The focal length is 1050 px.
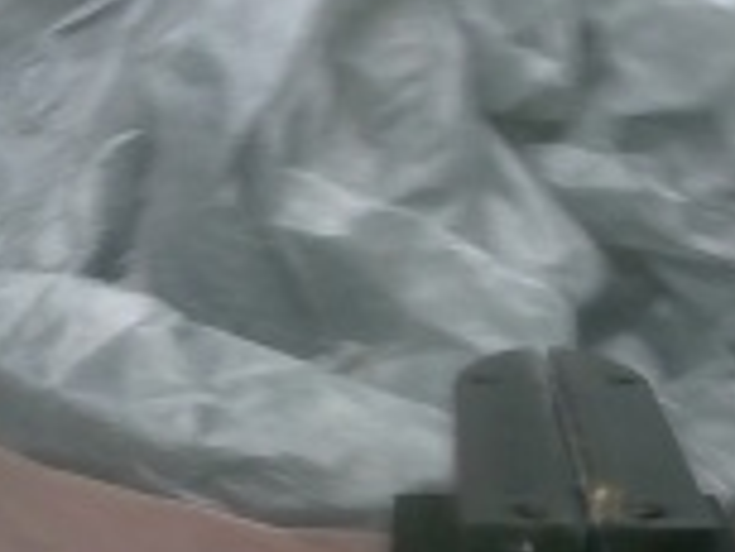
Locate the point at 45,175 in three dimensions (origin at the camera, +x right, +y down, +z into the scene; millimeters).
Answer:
(-48, -15, 164)

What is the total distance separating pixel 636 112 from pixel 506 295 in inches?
1.53

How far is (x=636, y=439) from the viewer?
92 mm

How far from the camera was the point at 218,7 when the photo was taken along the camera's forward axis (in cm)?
16.1

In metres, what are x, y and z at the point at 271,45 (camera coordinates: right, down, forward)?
(-0.013, -0.033, 0.155)

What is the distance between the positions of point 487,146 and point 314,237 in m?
0.03

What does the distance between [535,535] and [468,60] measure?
0.10 meters

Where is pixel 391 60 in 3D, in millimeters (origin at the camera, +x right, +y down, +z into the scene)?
(4, -33, 164)

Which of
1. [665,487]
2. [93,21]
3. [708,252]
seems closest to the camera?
[665,487]

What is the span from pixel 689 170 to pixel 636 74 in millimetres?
18

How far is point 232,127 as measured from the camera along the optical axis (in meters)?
0.15

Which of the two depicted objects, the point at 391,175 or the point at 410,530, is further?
the point at 391,175

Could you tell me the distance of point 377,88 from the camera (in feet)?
0.53

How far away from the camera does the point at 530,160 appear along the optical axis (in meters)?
0.17

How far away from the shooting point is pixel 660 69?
161 mm

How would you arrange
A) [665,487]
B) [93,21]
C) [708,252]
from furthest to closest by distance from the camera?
1. [93,21]
2. [708,252]
3. [665,487]

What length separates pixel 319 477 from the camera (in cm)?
11.2

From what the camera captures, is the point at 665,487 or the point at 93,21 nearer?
the point at 665,487

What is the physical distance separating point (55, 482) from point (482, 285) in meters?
0.06

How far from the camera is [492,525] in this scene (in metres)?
0.08

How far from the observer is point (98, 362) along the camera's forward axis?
0.12 metres
